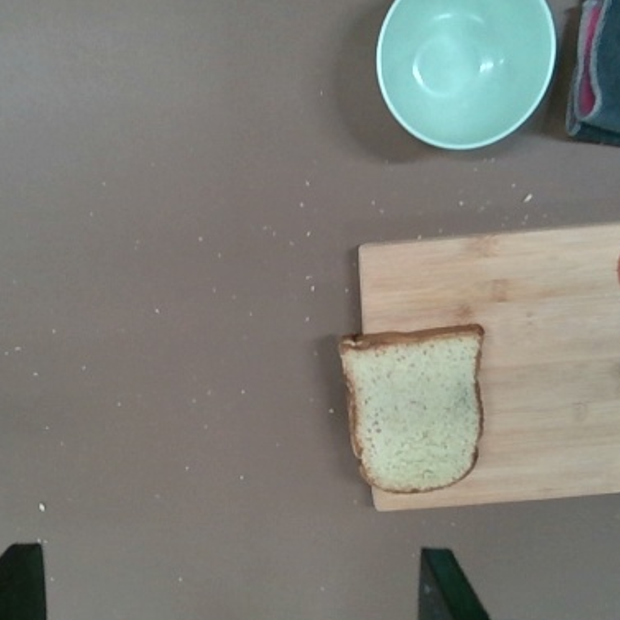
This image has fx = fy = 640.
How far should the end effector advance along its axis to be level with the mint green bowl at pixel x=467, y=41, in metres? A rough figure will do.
0.32 m
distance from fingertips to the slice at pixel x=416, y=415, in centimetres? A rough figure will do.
38 cm
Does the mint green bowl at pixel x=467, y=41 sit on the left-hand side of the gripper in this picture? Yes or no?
no
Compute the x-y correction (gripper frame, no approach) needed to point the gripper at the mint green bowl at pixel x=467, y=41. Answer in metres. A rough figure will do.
0.15 m to the right, 0.23 m up
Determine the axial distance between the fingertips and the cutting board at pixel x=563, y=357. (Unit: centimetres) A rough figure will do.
36 cm
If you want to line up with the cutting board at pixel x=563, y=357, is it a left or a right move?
right
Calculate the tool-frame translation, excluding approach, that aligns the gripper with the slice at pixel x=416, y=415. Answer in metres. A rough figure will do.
0.13 m to the right, 0.05 m down
